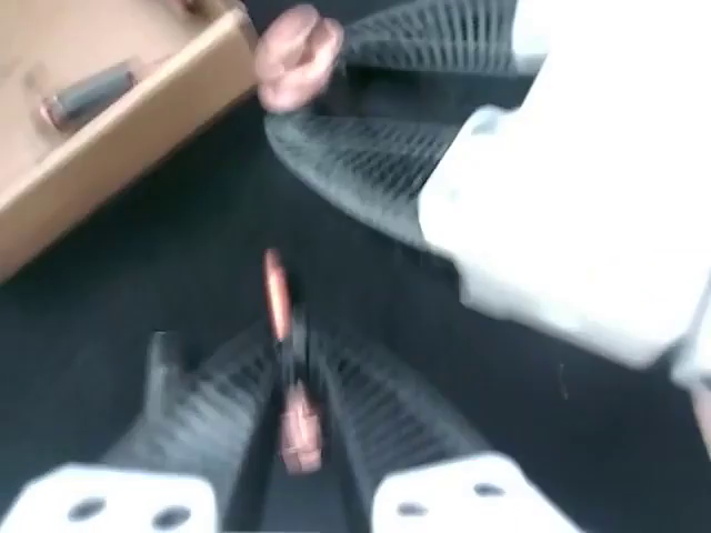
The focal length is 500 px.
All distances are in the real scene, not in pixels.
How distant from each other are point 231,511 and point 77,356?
0.17m

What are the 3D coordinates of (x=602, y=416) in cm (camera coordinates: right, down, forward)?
(10.0, 6.1, 19.6)

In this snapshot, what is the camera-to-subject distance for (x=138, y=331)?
21.5 cm

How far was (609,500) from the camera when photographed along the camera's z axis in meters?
0.19

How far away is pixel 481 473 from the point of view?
0.253 ft

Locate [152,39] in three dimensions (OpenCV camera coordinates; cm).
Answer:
(-9.1, -10.4, 24.0)

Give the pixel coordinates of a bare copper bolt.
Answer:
(278, 295)

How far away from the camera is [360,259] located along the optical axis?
0.707ft

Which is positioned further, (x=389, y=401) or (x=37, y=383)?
(x=37, y=383)

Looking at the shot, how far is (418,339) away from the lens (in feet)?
0.68

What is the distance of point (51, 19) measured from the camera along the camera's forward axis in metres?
0.25

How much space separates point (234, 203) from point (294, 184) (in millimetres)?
28

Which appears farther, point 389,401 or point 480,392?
point 480,392

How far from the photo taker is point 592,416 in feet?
0.65

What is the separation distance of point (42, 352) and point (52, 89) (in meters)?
0.12

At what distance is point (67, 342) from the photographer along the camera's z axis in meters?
0.22

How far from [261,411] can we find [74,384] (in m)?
0.15
